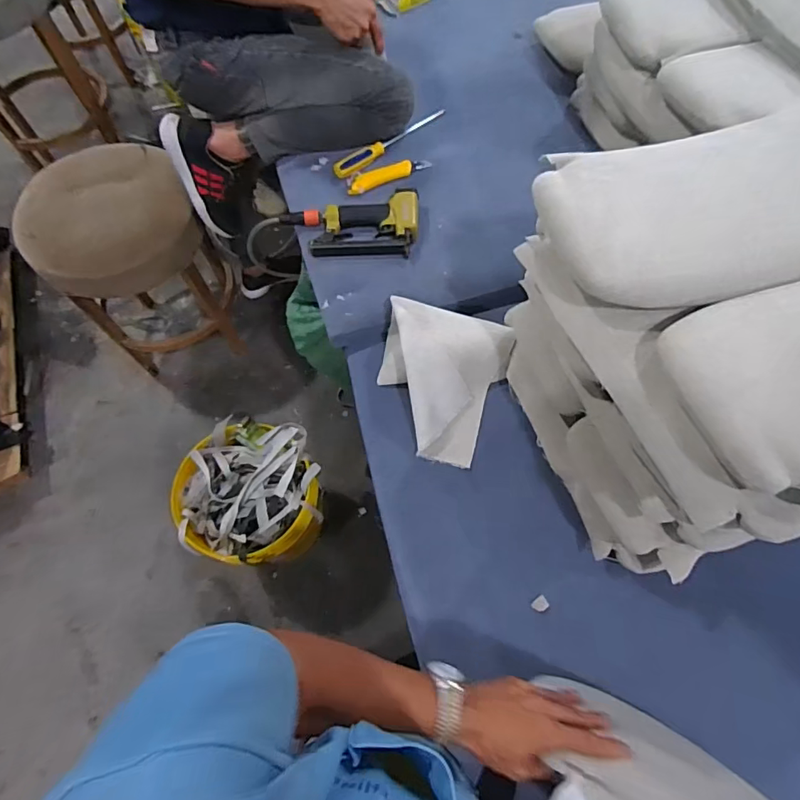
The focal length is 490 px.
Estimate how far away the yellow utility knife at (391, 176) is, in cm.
96.0
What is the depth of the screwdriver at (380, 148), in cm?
100.0
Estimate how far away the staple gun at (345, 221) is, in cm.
90.0
